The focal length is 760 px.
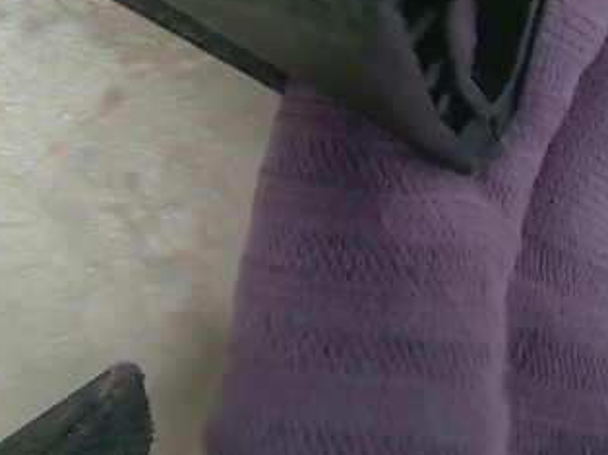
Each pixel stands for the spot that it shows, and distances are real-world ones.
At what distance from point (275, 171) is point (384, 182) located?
0.050 feet

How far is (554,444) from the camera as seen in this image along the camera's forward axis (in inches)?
4.96

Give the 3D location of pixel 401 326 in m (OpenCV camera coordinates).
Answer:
(0.013, 0.013, 0.099)

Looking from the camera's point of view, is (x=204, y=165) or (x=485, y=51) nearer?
(x=485, y=51)

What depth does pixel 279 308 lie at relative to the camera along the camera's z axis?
102 mm

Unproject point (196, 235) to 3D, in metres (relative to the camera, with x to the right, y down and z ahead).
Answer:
(-0.016, 0.001, 0.124)

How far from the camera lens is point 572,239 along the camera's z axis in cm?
12.5

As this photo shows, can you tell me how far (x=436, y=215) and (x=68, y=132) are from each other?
0.057 meters

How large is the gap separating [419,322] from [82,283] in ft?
0.169

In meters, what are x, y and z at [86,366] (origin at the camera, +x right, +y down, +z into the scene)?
(-0.031, 0.020, 0.119)

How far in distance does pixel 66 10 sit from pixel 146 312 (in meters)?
0.047

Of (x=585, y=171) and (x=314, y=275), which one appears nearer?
(x=314, y=275)

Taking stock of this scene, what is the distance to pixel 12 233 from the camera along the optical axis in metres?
0.116

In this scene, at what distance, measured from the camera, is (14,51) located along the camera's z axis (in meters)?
0.116

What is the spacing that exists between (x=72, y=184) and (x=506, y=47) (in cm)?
6.7

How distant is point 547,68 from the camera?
0.107m

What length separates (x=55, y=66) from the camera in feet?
0.388

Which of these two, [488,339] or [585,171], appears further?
[585,171]

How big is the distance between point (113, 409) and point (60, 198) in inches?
1.55

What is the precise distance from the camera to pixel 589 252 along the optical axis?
126 millimetres

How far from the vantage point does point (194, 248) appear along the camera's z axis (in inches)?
4.86
